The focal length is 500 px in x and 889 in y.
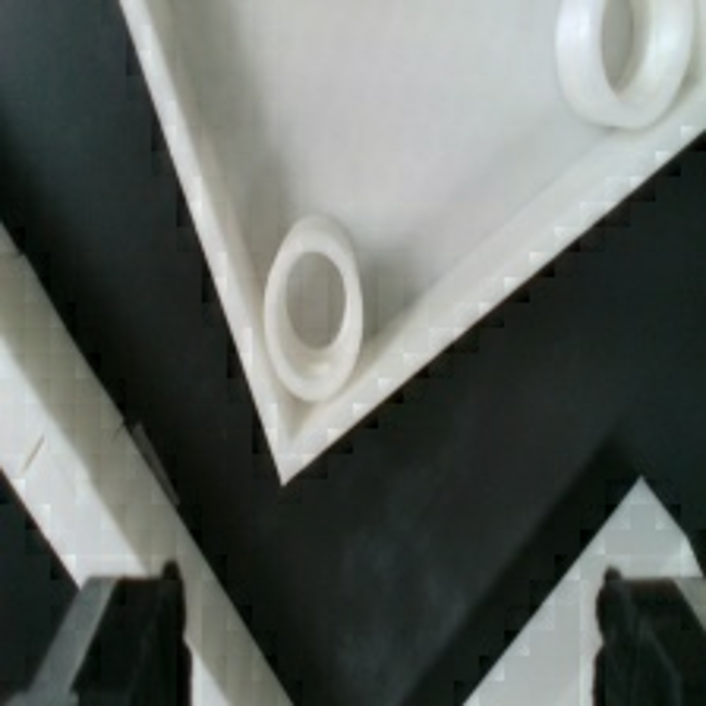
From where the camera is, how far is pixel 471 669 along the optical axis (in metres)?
0.215

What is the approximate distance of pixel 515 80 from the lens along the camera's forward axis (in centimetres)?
17.6

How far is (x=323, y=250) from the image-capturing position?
0.511 feet

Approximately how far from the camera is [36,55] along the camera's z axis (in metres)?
0.172

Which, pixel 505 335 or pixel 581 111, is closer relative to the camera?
pixel 581 111

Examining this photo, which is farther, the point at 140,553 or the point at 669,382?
the point at 669,382

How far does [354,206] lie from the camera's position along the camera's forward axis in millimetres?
181

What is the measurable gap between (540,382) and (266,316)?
0.357 ft

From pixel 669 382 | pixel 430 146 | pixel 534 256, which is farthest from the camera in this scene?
pixel 669 382

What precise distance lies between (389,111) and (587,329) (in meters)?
0.091

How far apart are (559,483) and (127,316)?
173mm

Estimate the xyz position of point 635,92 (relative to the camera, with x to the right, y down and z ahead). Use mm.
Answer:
(89, -46, 160)

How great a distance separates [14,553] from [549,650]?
21.7cm

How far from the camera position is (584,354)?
195mm

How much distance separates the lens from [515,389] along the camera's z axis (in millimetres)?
196

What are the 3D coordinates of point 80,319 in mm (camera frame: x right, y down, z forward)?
(-104, -6, 187)

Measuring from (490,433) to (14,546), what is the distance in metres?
0.191

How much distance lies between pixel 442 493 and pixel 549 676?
0.060 metres

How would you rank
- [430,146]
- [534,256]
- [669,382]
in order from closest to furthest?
[534,256] < [430,146] < [669,382]

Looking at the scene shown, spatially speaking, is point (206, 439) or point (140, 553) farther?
point (206, 439)

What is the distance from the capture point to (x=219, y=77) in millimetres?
172

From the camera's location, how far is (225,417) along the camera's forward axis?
19.4 cm

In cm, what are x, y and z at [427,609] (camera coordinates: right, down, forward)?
(2.9, 6.2, 20.9)
